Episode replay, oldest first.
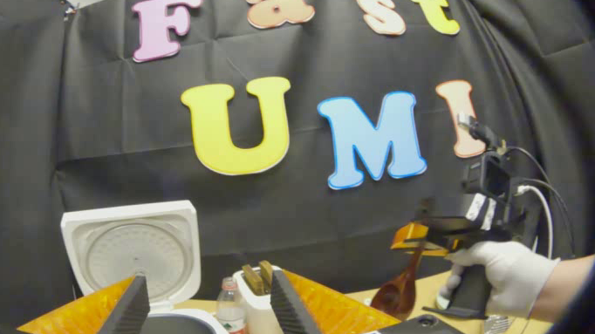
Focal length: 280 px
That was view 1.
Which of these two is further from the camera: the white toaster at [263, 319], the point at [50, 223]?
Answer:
The point at [50, 223]
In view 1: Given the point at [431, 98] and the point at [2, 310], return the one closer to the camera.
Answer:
The point at [2, 310]
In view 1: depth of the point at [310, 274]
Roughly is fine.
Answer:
91 cm
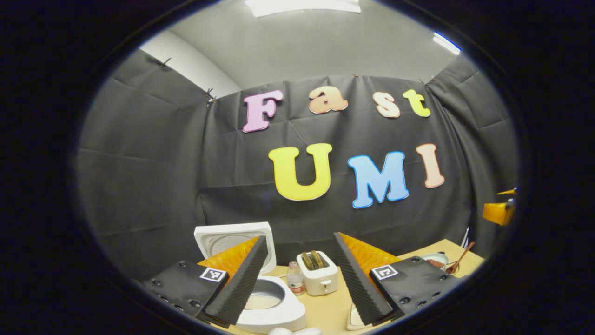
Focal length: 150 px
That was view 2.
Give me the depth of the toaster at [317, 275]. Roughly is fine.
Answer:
41 cm
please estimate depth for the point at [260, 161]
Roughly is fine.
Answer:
88 cm
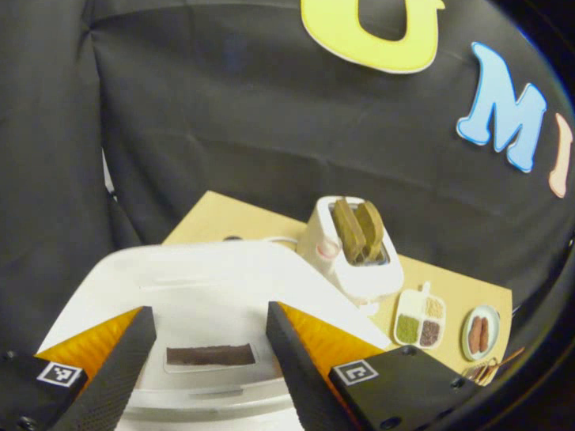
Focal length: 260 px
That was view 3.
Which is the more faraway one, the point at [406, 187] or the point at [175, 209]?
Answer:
The point at [175, 209]
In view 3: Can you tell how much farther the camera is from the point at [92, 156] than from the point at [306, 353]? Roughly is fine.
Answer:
35 cm
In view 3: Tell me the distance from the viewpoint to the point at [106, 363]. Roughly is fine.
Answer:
7 cm
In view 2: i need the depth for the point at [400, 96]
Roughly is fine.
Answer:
78 cm
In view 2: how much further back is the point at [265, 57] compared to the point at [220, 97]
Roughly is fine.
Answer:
65 cm
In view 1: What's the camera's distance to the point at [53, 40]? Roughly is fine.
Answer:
72 cm
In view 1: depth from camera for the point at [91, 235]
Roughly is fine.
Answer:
38 cm
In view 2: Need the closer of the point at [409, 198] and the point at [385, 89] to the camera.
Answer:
The point at [409, 198]
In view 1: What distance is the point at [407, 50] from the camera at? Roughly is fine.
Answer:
95 cm
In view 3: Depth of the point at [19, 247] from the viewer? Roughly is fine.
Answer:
32 cm
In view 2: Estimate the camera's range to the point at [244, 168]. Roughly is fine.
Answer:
88 cm
